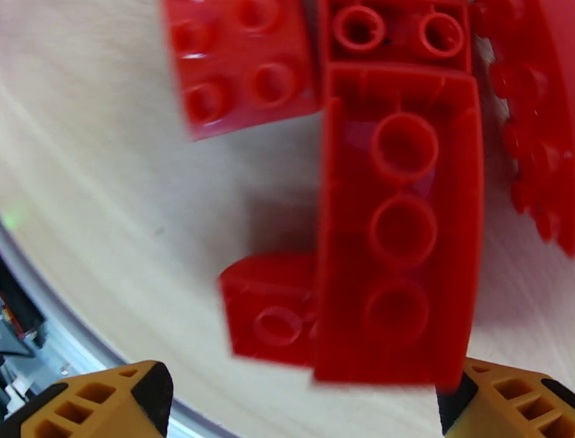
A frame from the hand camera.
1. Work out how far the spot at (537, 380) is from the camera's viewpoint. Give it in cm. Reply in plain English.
In this image, the depth of the spot at (537, 380) is roughly 5.6cm.
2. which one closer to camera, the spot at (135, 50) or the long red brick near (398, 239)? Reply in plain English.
From the camera's viewpoint, the closer of the spot at (135, 50) and the long red brick near (398, 239) is the long red brick near (398, 239).
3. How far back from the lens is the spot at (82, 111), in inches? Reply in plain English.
The z-distance from the camera to the spot at (82, 111) is 3.7in.
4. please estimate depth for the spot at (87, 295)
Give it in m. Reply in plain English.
The spot at (87, 295) has a depth from the camera of 0.140m.
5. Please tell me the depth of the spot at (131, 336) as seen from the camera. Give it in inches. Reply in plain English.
The spot at (131, 336) appears at a camera distance of 5.6in.
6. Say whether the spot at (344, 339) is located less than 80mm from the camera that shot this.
yes
